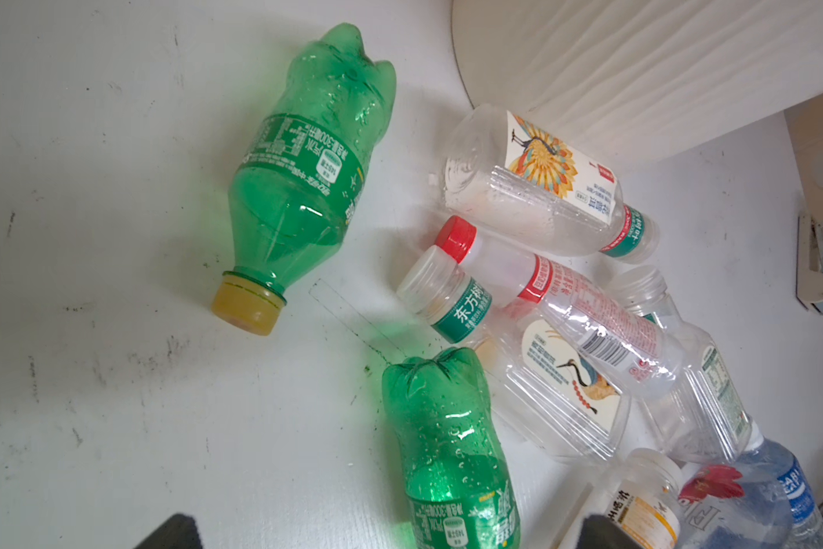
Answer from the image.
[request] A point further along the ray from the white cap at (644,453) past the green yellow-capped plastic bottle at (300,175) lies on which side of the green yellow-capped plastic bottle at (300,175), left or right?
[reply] left
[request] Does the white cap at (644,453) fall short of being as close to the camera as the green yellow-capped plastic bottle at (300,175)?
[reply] yes
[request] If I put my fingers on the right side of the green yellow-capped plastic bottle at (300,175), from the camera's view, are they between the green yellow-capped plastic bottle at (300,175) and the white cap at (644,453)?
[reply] yes
